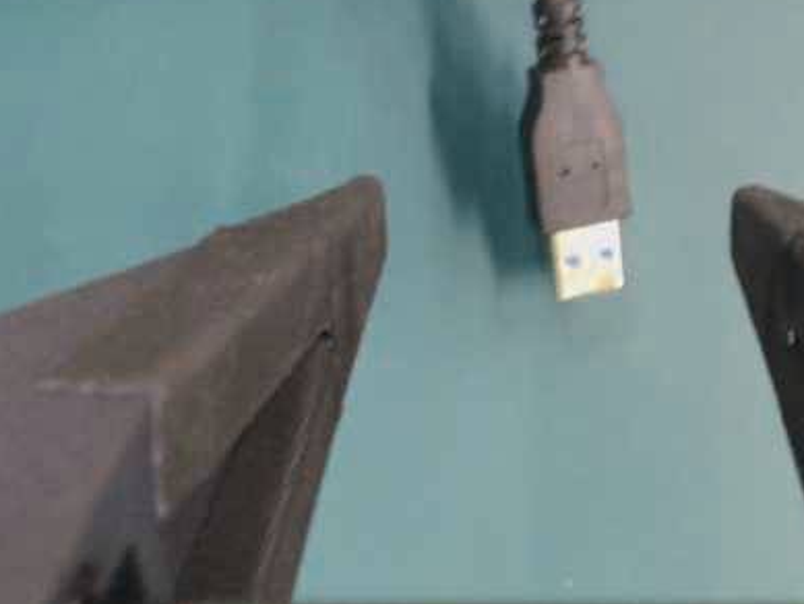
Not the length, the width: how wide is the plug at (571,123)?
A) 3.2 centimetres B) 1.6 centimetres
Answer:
B
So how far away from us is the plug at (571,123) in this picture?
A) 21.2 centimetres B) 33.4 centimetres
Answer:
A
